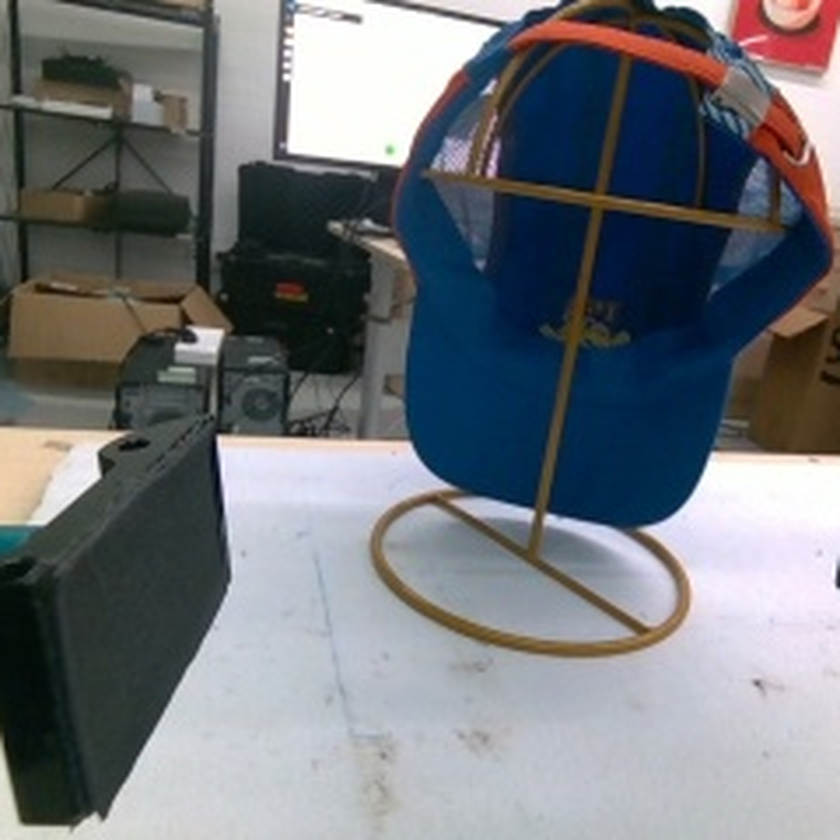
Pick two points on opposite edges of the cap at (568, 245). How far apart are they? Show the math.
Physical span: about 17.0 cm
Edge pixels: (410, 149), (739, 349)
Apparent span = sqrt((739 - 410)^2 + (349 - 149)^2) = 385 px
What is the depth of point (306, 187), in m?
2.956
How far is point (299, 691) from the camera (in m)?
0.270
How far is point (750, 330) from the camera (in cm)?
33.4
